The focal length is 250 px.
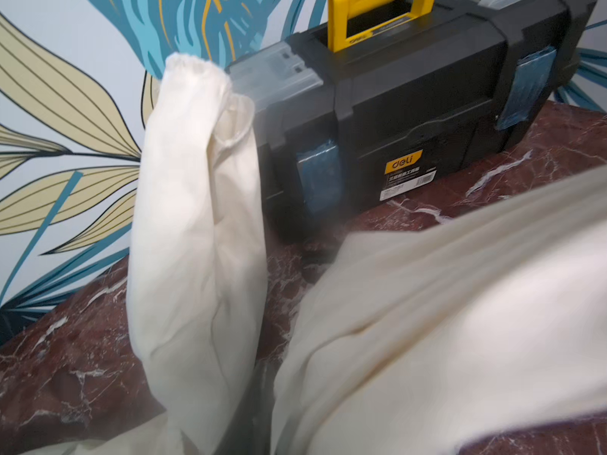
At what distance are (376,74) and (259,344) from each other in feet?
1.001

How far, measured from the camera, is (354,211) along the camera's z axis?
37.1 cm

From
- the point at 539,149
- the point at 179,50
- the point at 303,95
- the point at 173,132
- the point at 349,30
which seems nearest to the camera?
the point at 173,132

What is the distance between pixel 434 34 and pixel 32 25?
42.5 cm

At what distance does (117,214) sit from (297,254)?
0.978 feet

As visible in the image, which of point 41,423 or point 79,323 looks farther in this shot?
point 79,323

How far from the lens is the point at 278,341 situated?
0.995ft

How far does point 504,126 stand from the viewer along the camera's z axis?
0.338 m

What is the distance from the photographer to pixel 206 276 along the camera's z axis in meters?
0.188

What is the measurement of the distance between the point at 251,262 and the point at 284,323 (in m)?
0.090

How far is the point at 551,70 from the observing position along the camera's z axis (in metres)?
0.303

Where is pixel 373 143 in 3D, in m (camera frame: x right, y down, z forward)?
(0.078, -0.089, 0.291)

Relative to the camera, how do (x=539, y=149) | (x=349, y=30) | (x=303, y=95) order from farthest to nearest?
(x=539, y=149)
(x=349, y=30)
(x=303, y=95)

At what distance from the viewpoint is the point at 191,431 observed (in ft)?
0.739

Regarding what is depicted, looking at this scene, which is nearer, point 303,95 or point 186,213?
point 186,213

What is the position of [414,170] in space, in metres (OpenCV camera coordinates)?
(0.149, -0.071, 0.353)

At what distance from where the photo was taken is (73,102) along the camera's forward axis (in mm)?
301

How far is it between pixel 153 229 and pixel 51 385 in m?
0.348

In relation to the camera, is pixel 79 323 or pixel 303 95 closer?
pixel 303 95

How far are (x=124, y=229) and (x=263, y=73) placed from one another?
330mm

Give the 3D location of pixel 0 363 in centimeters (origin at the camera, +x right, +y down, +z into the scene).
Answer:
(-45.0, 18.9, 35.2)

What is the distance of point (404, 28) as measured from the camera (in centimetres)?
29.5

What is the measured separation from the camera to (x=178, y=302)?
180 mm
